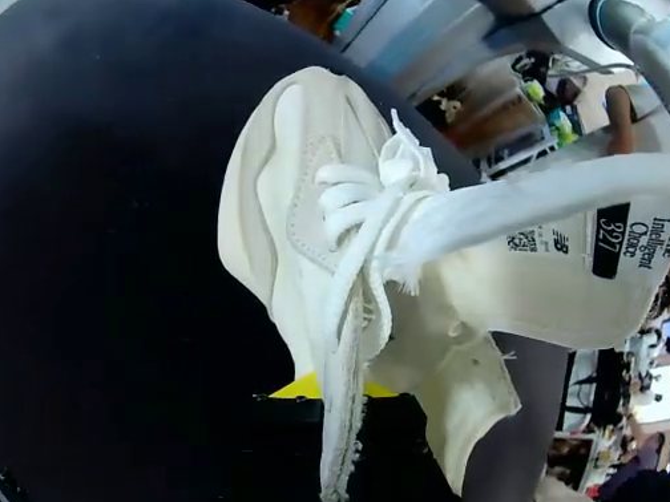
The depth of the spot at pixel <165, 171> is 19.7 cm.
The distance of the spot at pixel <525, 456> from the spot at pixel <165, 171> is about 71.2 cm.
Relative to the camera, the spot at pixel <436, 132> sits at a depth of 40.3 cm.
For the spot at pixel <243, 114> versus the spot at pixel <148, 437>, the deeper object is the spot at pixel <243, 114>.
